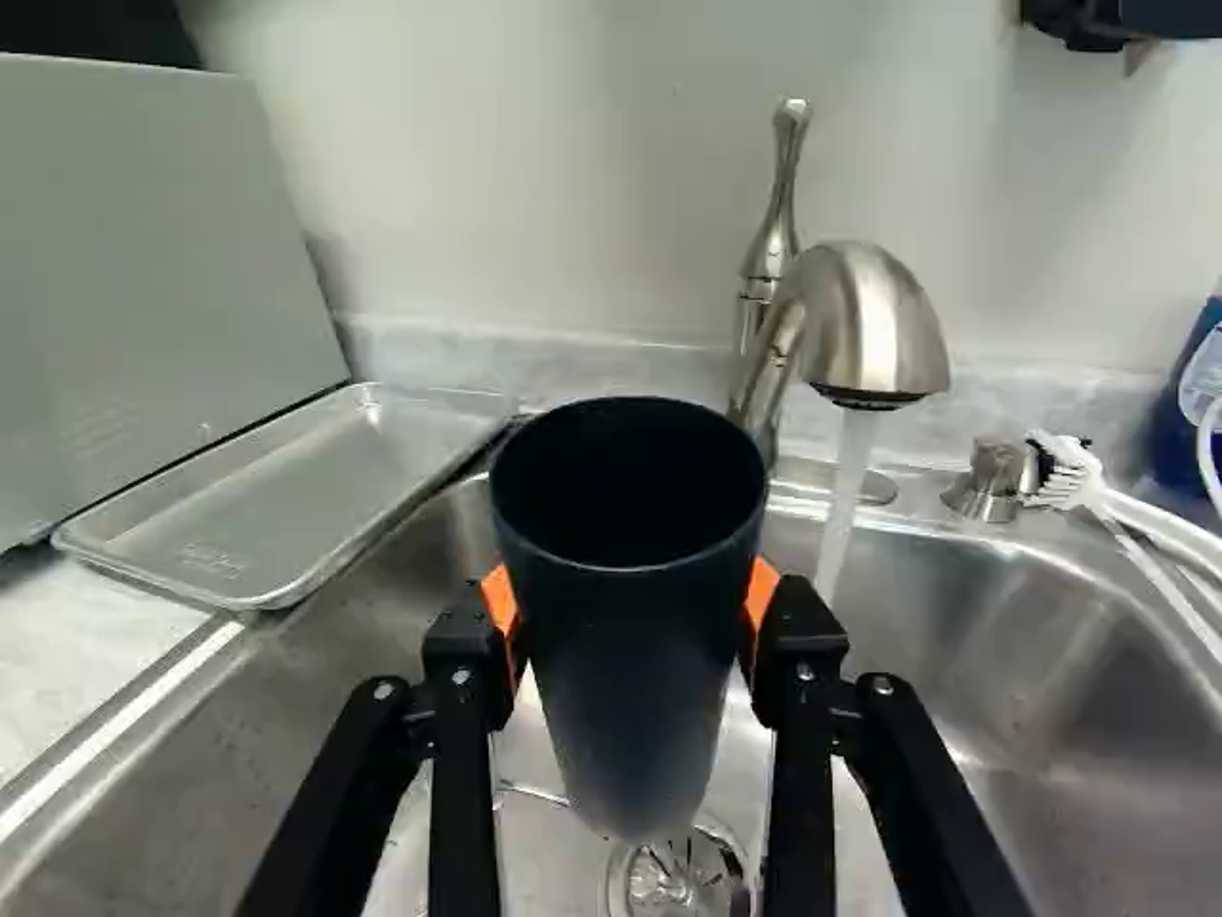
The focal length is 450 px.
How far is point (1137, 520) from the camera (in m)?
0.318
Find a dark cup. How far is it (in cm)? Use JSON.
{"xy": [631, 501], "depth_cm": 17.9}
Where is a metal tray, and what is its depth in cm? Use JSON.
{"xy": [239, 530], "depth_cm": 34.2}
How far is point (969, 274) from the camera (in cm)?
37.9
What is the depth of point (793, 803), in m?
0.091
